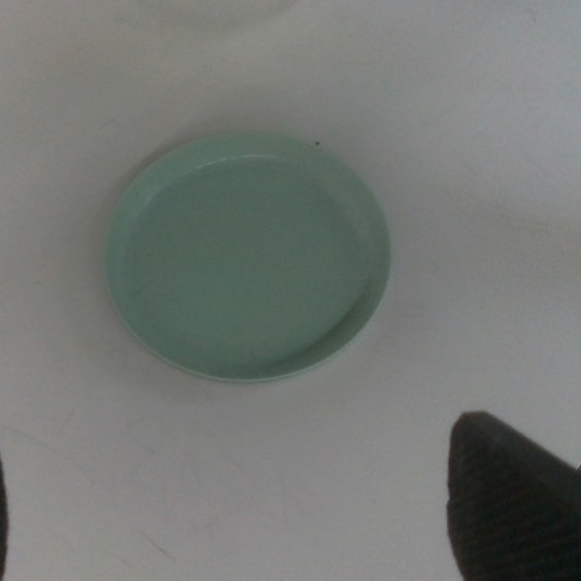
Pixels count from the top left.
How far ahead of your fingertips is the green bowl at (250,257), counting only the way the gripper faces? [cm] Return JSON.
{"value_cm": 38}
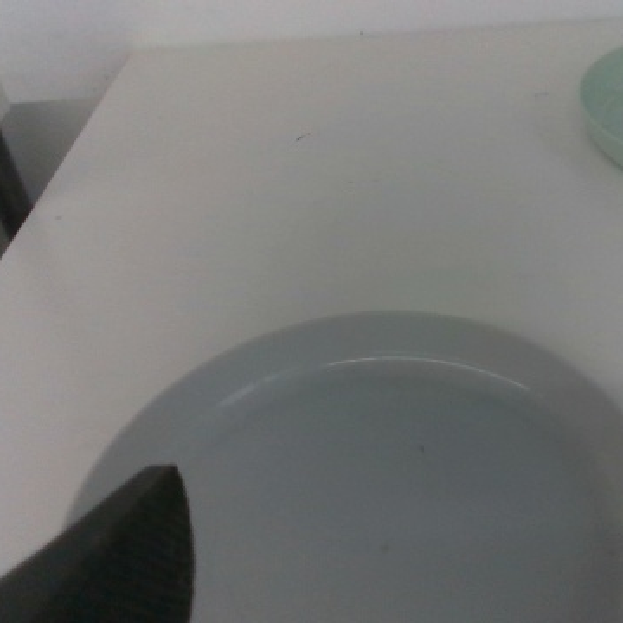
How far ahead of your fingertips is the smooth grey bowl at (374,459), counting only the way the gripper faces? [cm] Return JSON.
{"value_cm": 14}
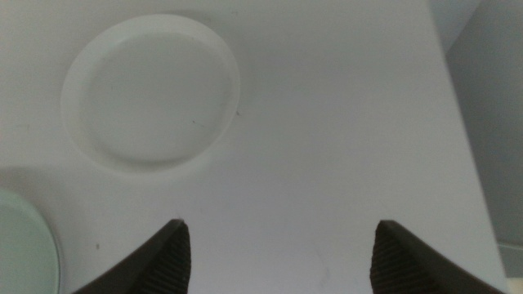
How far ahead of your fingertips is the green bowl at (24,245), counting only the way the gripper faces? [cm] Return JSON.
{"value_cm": 21}
